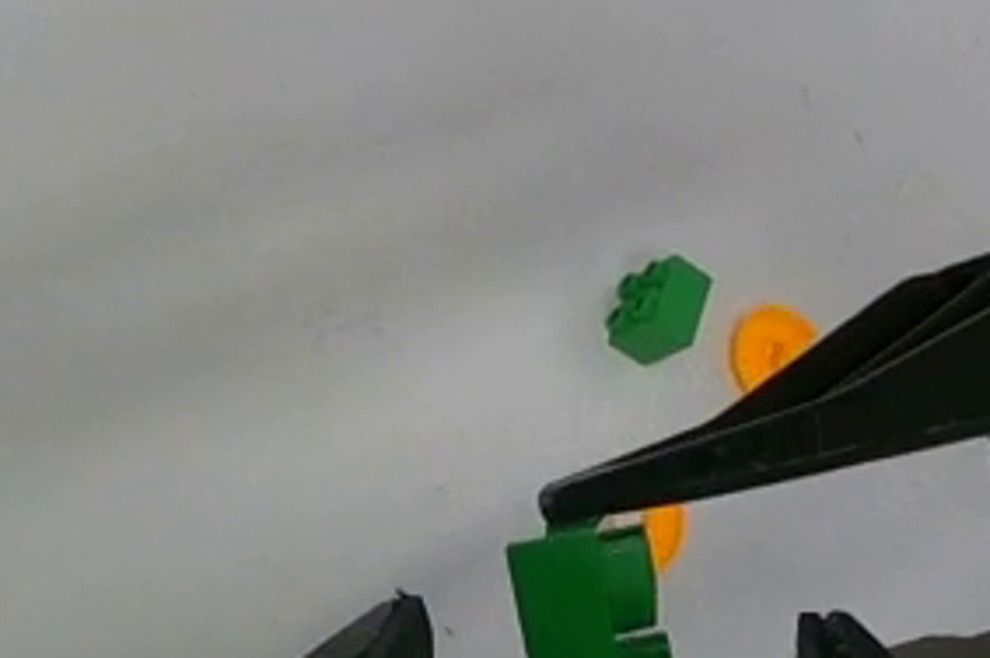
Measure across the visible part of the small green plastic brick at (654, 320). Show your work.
Actual size ≈ 4.3 cm
Opposite edges: (642, 363), (674, 256)
Size in pixels = √((674 − 642)² + (363 − 256)²) = 112 px
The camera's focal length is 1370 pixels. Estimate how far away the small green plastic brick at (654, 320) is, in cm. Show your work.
Depth = focal length × actual size / size in pixels = 1370 × 4.3 / 112 = 52.6 cm
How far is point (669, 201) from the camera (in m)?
0.564
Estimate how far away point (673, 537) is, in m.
0.529
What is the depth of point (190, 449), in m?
0.426
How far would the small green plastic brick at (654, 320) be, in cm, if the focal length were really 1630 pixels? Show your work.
Depth = focal length × actual size / size in pixels = 1630 × 4.3 / 112 = 62.6 cm
